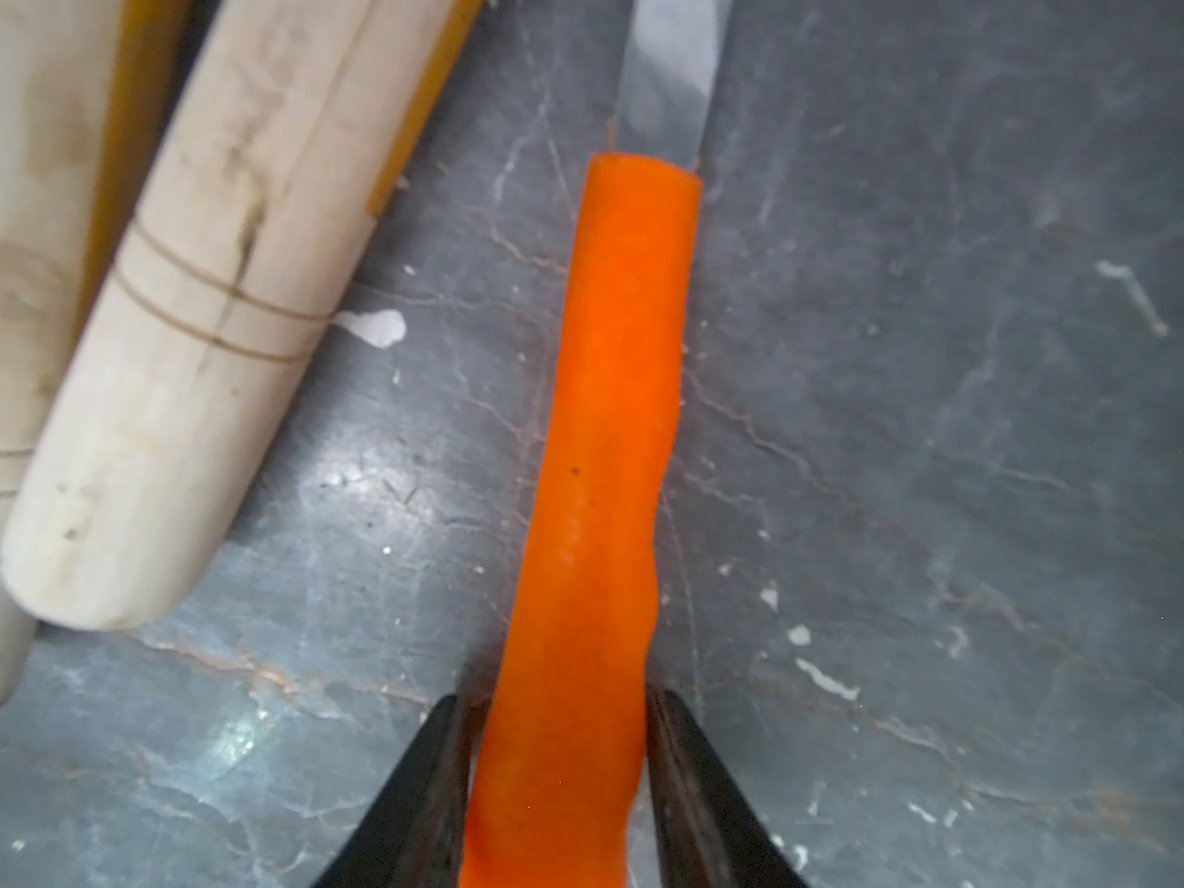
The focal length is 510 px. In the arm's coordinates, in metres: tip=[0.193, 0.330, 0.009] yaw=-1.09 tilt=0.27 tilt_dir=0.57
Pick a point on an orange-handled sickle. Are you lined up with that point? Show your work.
Orange-handled sickle: pixel (535, 832)
Where the gripper would land: (564, 722)
Gap right in the image ~ -0.005 m
Gap up in the image ~ -0.004 m
Image right, in the arm's axes = (cos(yaw), sin(yaw)) = (cos(-1.09), sin(-1.09)) = (0.462, -0.887)
Image up, in the arm's axes = (-sin(yaw), cos(yaw)) = (0.887, 0.462)
Move = gap right * image right + gap up * image up = -0.005 * (0.462, -0.887) + (-0.004) * (0.887, 0.462) = (-0.006, 0.003) m
Goal = tip + move = (0.193, 0.330) + (-0.006, 0.003) = (0.187, 0.333) m
Distance to move = sqrt((-0.006)**2 + 0.003**2) = 0.007 m
Lined up (within 0.02 m)? 0.007 < 0.02, so yes
